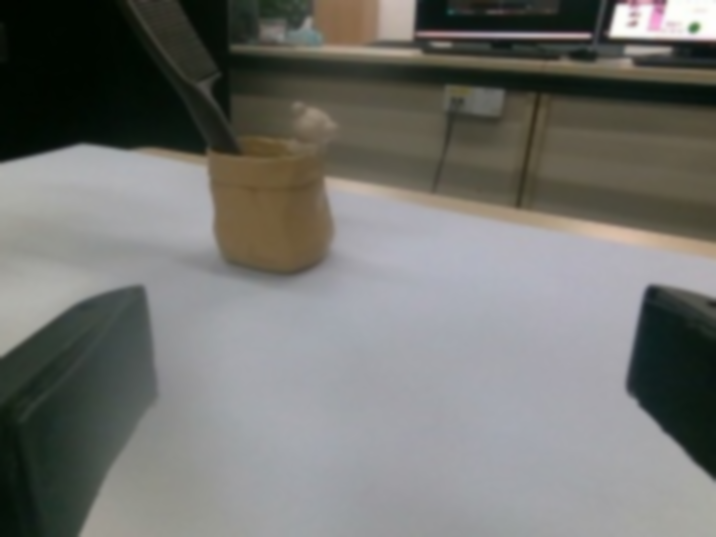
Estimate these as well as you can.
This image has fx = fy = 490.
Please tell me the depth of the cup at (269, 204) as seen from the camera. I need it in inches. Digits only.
12.0
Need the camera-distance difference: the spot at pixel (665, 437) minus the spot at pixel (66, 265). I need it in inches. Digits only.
-5.0
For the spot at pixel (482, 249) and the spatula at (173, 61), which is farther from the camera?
spot at pixel (482, 249)
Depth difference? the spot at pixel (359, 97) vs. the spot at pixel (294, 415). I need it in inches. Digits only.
51.8
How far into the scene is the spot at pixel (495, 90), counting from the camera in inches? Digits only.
53.7
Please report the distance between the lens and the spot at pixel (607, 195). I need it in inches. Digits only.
55.2
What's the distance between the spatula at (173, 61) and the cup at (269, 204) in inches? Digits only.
4.0
